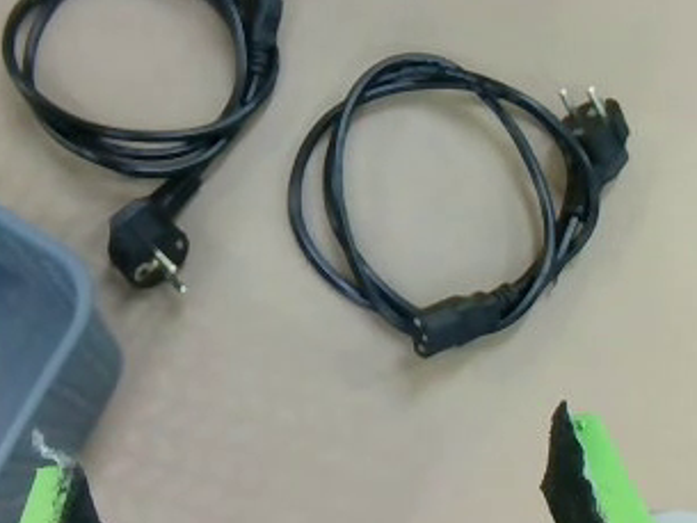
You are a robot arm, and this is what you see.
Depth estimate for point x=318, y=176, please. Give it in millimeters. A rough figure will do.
Approx. 447mm

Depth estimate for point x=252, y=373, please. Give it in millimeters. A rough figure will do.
Approx. 416mm

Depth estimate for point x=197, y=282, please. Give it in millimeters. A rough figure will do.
Approx. 427mm

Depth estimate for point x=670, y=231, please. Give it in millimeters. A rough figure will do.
Approx. 453mm

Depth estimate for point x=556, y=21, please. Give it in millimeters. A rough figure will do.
Approx. 486mm

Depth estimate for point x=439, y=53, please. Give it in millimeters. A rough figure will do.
Approx. 475mm

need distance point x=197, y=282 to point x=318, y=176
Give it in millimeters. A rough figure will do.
Approx. 87mm

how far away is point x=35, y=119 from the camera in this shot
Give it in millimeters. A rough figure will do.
Approx. 446mm

